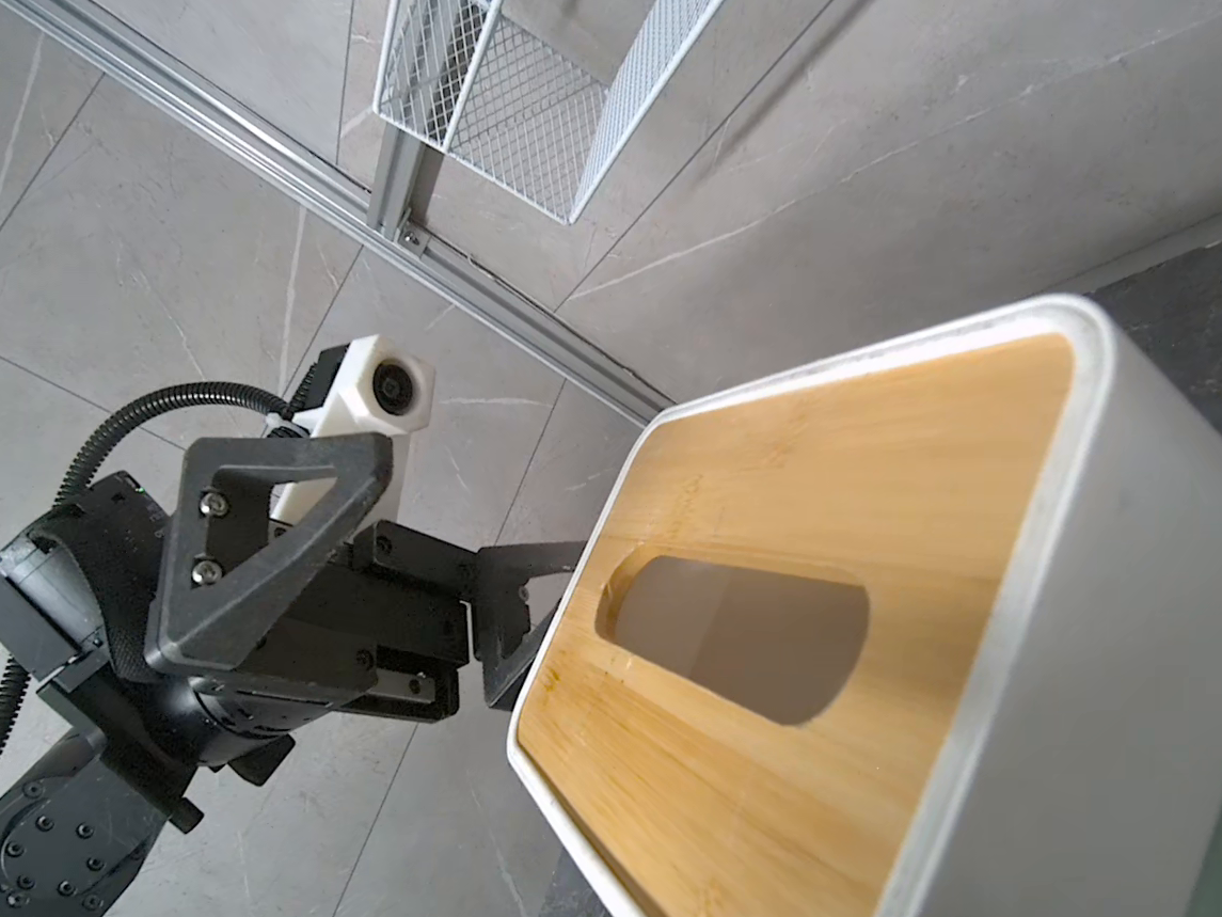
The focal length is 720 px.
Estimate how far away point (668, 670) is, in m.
0.170
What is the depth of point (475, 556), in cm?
31.3
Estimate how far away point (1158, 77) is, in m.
0.364
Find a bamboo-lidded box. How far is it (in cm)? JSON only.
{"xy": [886, 710], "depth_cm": 10.7}
